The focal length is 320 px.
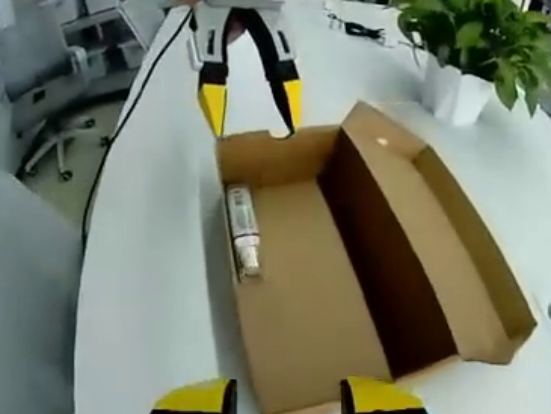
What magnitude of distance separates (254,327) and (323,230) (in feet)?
0.479

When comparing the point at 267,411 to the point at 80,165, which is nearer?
the point at 267,411

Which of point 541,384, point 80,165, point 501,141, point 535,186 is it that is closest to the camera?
point 541,384

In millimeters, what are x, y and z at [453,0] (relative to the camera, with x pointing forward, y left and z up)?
(405, -300, 372)

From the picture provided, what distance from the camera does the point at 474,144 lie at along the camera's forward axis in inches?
21.12

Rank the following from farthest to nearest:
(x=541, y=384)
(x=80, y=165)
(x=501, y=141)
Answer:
(x=80, y=165) > (x=501, y=141) > (x=541, y=384)

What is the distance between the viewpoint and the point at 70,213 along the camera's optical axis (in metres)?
1.382

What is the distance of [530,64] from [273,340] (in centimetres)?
62.3

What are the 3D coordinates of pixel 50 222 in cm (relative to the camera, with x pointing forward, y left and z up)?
(32.1, 27.8, -1.2)

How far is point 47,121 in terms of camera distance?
5.740ft

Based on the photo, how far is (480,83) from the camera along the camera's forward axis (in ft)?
1.564

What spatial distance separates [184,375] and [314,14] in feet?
4.296

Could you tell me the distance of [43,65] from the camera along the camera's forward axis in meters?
1.396

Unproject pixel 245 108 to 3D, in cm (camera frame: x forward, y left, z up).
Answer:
(57.8, 5.7, 18.7)

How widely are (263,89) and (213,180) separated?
28.4 cm

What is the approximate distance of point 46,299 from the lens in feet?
0.896

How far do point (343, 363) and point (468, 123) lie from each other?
0.573 metres

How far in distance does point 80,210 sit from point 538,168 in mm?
1778

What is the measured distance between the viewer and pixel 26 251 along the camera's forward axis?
0.267 metres

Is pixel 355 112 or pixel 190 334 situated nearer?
pixel 190 334

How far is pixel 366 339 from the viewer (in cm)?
28.7

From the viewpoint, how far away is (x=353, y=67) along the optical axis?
734 mm

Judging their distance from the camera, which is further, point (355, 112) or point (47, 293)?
point (355, 112)
